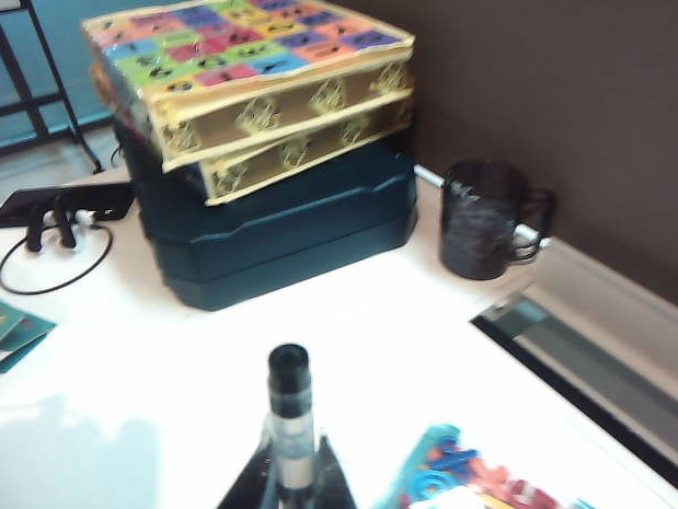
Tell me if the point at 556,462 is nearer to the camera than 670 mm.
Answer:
Yes.
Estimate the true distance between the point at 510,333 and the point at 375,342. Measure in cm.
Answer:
Roughly 12.2 cm.
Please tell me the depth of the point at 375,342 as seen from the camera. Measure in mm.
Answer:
Roughly 448 mm.
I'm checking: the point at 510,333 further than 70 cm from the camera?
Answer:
No.
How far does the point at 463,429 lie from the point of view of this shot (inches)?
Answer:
Roughly 14.9 in.
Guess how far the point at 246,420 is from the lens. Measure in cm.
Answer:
Roughly 39.3 cm.
